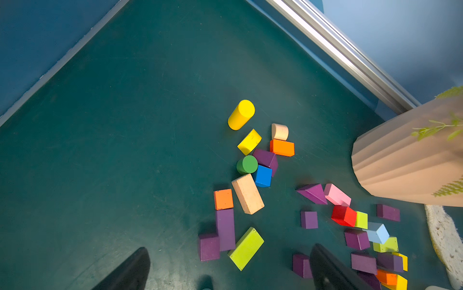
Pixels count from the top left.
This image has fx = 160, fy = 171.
After a horizontal flip of the image, would the purple brick seen at (224, 215) sit on the right side of the purple cube seen at (301, 265)?
Yes.

If a cursor moved straight across the picture from right to left, would it pass the purple cube seen at (301, 265) before the purple brick seen at (224, 215)?
Yes.

Sorting the purple brick seen at (224, 215) and the green cylinder seen at (246, 166) by pixel row counted from the top, smallest first, which ends up first in the list: the purple brick seen at (224, 215) or the green cylinder seen at (246, 166)?
The green cylinder.

